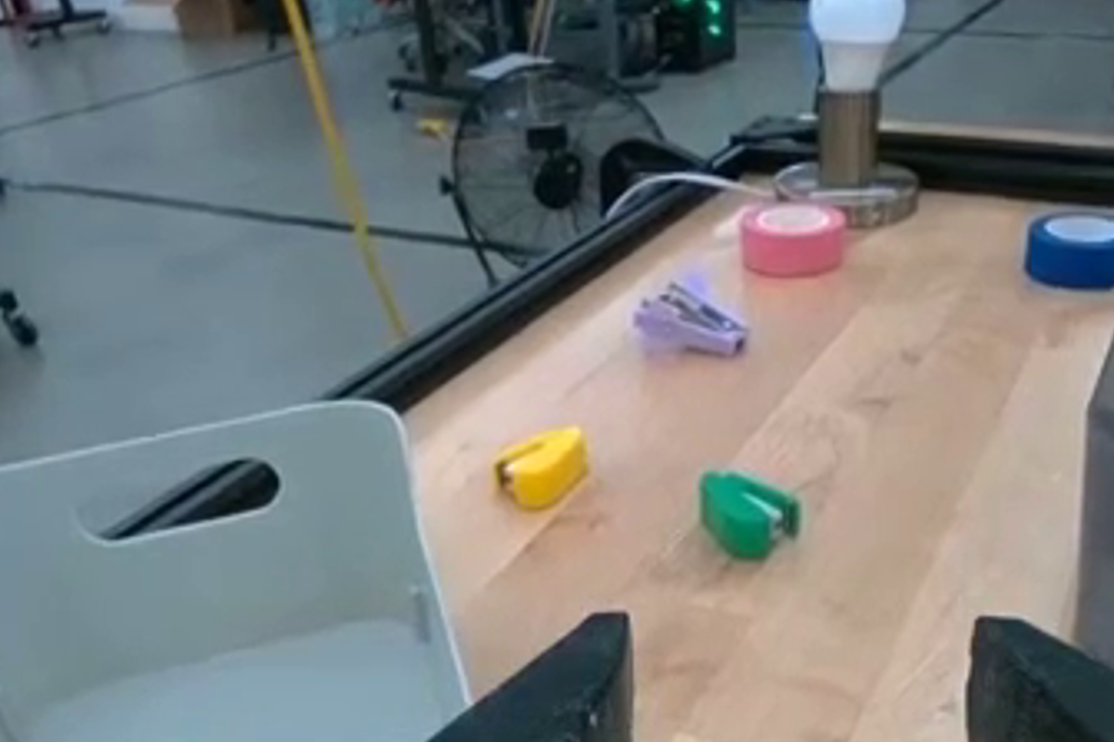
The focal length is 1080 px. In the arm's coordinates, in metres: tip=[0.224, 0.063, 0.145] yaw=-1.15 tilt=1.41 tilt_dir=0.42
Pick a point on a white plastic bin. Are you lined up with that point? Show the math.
White plastic bin: at (124, 680)
Where the gripper would land if it went straight down: below the picture
Error right in the picture: about -0.197 m
Error up in the picture: about 0.175 m
Picture right, in the arm's axes = (cos(yaw), sin(yaw)) = (cos(-1.15), sin(-1.15)) = (0.408, -0.913)
Picture up, in the arm's axes = (-sin(yaw), cos(yaw)) = (0.913, 0.408)
Move = error right * picture right + error up * picture up = -0.197 * (0.408, -0.913) + 0.175 * (0.913, 0.408) = (0.079, 0.251) m
New position = tip + move = (0.224, 0.063) + (0.079, 0.251) = (0.303, 0.314) m
Distance to move = sqrt(0.079^2 + 0.251^2) = 0.263 m
Lined up (within 0.02 m)? 0.263 >= 0.02, so no
